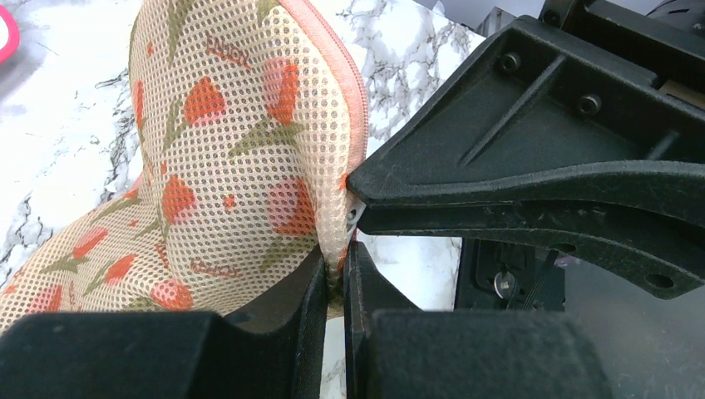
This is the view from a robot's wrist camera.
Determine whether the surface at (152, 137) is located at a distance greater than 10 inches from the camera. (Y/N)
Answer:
N
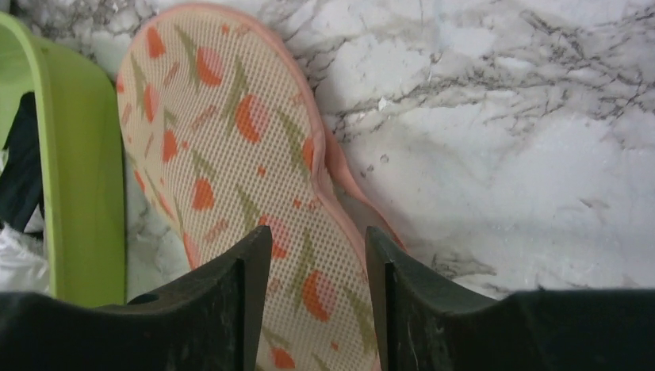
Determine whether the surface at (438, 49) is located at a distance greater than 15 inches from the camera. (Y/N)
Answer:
N
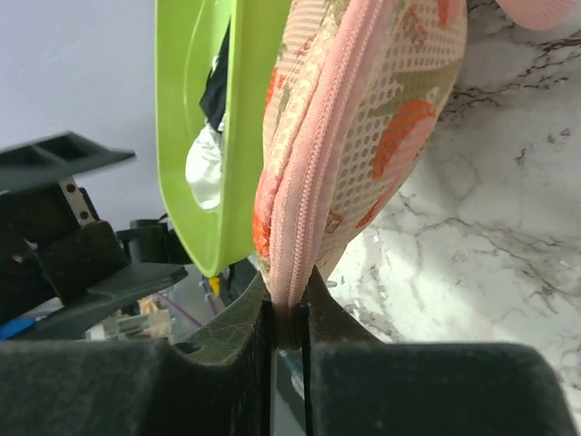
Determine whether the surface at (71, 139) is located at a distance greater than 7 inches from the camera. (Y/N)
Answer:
Y
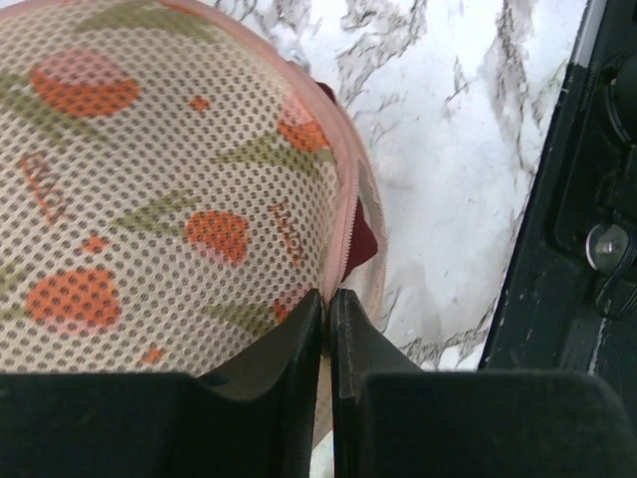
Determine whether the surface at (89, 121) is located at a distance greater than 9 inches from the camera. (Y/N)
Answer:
N
